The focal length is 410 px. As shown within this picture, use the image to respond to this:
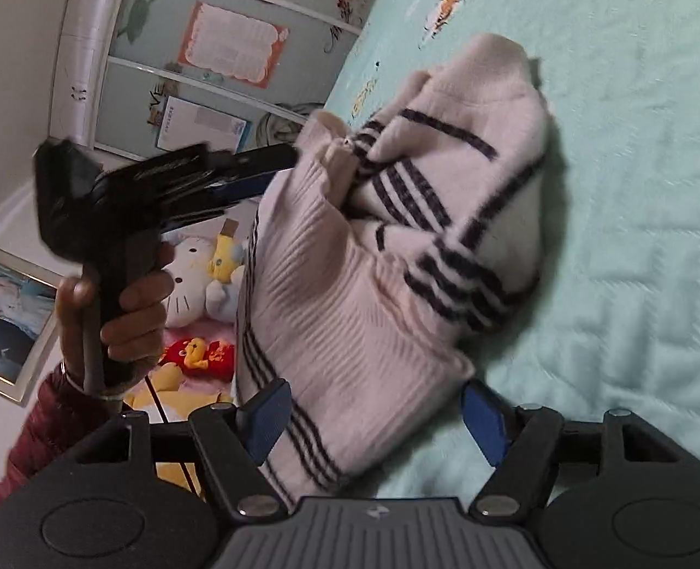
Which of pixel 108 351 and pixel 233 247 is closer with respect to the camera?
pixel 108 351

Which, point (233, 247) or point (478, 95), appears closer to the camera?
point (478, 95)

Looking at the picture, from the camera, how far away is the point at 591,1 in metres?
0.138

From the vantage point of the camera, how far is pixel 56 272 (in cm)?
180.9

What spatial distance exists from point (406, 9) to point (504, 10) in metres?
0.507

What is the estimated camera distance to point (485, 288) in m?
0.141

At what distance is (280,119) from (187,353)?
5.477ft

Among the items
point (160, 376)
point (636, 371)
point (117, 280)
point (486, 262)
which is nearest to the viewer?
point (636, 371)

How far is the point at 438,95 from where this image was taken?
204mm

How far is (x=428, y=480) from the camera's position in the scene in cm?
16.1

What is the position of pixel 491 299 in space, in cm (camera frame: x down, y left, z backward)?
(0.5, -5.2, -14.3)

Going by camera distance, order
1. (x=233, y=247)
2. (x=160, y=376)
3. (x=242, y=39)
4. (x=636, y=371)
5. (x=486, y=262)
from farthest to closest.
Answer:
(x=242, y=39) > (x=233, y=247) > (x=160, y=376) > (x=486, y=262) > (x=636, y=371)

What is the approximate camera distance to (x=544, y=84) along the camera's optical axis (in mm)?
167

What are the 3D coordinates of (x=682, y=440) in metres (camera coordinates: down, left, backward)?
(0.037, -0.077, -0.066)

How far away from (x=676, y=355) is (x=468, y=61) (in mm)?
182

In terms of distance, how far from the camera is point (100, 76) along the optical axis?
2.165 meters

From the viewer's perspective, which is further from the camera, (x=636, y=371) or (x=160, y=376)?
(x=160, y=376)

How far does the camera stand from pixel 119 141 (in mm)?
2541

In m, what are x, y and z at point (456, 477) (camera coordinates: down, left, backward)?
(0.076, -0.041, -0.143)

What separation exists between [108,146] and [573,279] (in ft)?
10.729

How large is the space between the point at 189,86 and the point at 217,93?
208 millimetres

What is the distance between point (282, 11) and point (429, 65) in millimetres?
2199

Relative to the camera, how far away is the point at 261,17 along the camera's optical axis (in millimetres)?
2017
